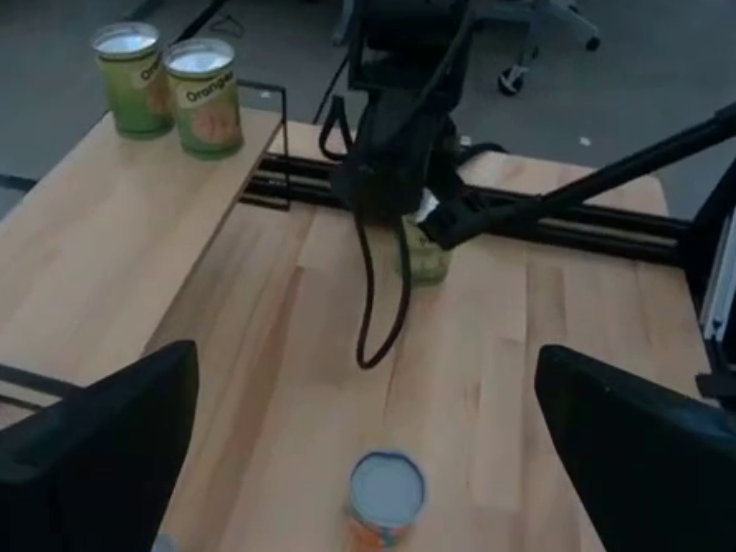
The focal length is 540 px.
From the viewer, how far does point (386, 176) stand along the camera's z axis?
1.304 ft

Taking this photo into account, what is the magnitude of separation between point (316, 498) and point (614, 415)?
0.436 meters

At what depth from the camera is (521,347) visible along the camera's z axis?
1.979 ft

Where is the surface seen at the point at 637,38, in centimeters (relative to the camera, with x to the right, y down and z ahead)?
(150.2, -132.8, 309.5)

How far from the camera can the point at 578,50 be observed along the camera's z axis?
295.3cm

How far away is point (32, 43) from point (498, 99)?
2477 mm

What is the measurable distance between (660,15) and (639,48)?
1.699 ft

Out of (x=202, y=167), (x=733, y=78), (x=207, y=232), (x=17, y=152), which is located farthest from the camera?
(x=733, y=78)

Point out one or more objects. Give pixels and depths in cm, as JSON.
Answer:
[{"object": "orange can", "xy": [386, 499], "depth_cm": 42.9}]

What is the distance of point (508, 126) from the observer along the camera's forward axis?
2.428m

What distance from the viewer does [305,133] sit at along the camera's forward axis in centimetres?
83.4

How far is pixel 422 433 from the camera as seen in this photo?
20.68 inches

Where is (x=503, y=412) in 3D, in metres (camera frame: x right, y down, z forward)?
(0.135, 0.137, 0.548)

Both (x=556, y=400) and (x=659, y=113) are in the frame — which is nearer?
(x=556, y=400)

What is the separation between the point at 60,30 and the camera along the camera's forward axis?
9.451ft

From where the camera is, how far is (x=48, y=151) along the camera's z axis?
2.167m

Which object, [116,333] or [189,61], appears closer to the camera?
[116,333]

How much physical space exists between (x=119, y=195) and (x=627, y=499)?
519 mm
